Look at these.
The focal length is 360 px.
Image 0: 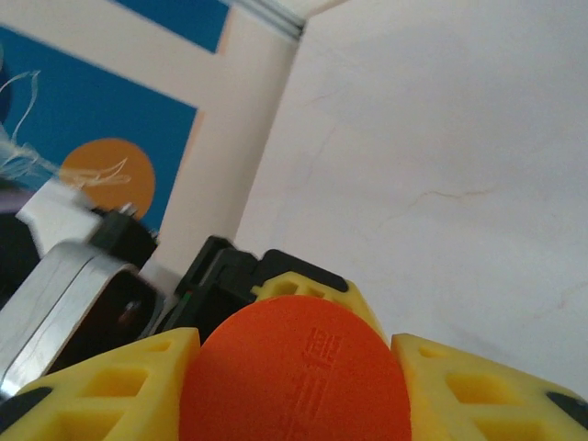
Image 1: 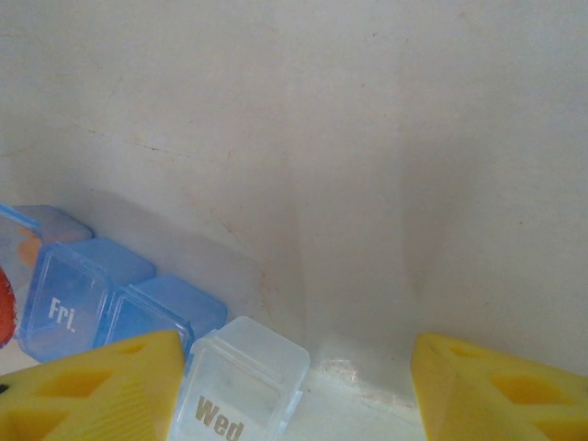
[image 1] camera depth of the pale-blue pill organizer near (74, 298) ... 10.6 centimeters
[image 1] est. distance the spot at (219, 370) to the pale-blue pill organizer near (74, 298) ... 4.9 centimeters
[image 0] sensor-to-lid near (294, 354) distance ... 7.9 centimeters
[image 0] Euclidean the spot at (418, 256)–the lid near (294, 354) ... 31.4 centimeters
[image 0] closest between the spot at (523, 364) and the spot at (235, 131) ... the spot at (523, 364)
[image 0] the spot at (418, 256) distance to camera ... 36.5 centimeters
